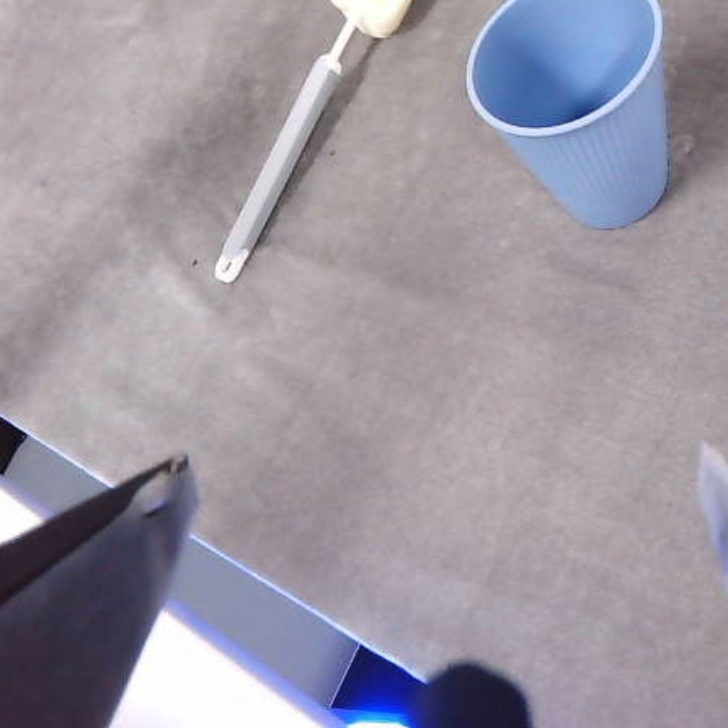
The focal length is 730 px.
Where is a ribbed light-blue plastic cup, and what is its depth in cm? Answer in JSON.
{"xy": [567, 59], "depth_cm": 35.0}
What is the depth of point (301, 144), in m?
0.493
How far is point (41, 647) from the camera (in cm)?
5.4
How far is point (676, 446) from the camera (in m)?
0.335
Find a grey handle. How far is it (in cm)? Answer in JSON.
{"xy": [324, 74], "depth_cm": 49.2}
